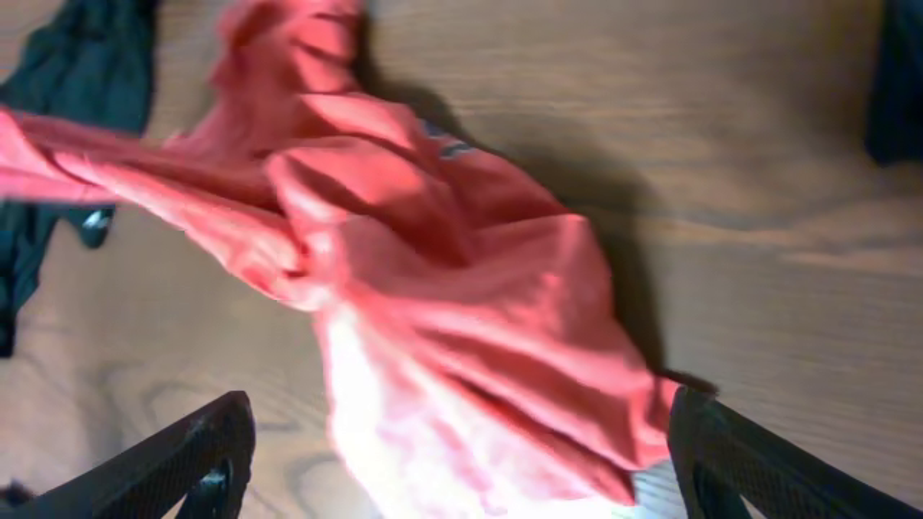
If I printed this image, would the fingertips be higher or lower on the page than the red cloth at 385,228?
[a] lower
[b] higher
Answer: a
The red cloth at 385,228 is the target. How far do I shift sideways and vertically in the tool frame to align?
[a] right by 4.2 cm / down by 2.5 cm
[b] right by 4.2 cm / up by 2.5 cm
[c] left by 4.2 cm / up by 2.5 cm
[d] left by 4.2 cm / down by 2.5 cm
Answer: d
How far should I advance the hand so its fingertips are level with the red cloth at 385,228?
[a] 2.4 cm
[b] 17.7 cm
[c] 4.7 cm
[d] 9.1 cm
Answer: b
